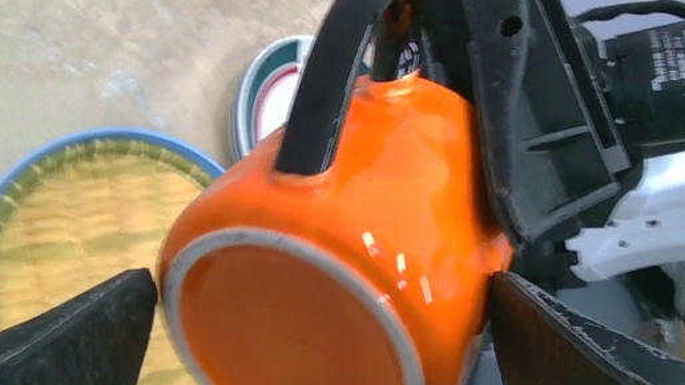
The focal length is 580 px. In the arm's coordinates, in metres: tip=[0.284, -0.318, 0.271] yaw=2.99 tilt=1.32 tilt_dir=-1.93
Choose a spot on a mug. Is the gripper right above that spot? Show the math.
Mug: at (334, 251)
Going straight down, the gripper lands at: (319, 281)
Offset right in the image: about -0.019 m, after correcting for the viewing angle (in raw pixels, the point is right of the landing spot)
Offset up in the image: about -0.003 m
Image right, in the arm's axes = (cos(yaw), sin(yaw)) = (cos(2.99), sin(2.99)) = (-0.989, 0.151)
Image up, in the arm's axes = (-sin(yaw), cos(yaw)) = (-0.151, -0.989)
Move = offset right * image right + offset up * image up = -0.019 * (-0.989, 0.151) + (-0.003) * (-0.151, -0.989) = (0.019, 0.000) m
Goal = tip + move = (0.284, -0.318) + (0.019, 0.000) = (0.303, -0.318) m
Distance to move = sqrt(0.019^2 + 0.000^2) = 0.019 m
Lined up (within 0.02 m)? 0.019 < 0.02, so yes
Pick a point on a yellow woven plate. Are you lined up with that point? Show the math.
Yellow woven plate: at (76, 216)
Going straight down, the gripper lands at: (319, 281)
Offset right in the image: about -0.005 m
Offset up in the image: about 0.084 m
Image right, in the arm's axes = (cos(yaw), sin(yaw)) = (cos(2.99), sin(2.99)) = (-0.989, 0.151)
Image up, in the arm's axes = (-sin(yaw), cos(yaw)) = (-0.151, -0.989)
Move = offset right * image right + offset up * image up = -0.005 * (-0.989, 0.151) + 0.084 * (-0.151, -0.989) = (-0.008, -0.084) m
Goal = tip + move = (0.284, -0.318) + (-0.008, -0.084) = (0.276, -0.402) m
Distance to move = sqrt((-0.008)^2 + (-0.084)^2) = 0.084 m
Lined up (within 0.02 m)? 0.084 >= 0.02, so no
